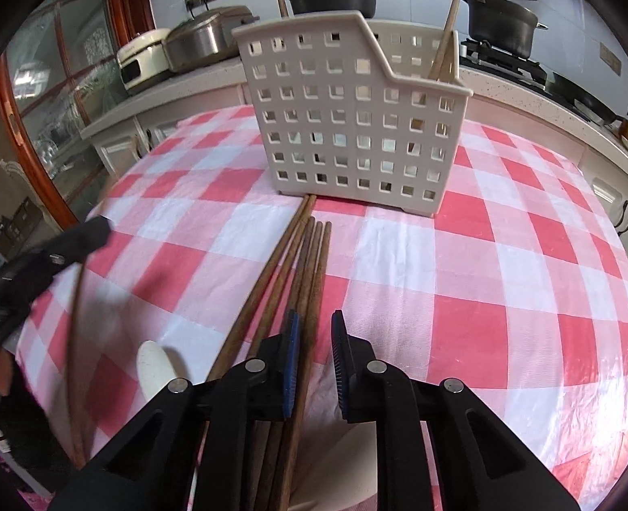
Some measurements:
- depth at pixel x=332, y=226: 7.4 inches
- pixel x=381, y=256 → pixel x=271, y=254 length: 3.0 inches
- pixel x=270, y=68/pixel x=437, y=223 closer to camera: pixel x=270, y=68
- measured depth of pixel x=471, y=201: 7.7 inches
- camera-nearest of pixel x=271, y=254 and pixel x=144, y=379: pixel x=144, y=379
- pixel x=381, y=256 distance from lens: 6.6 inches
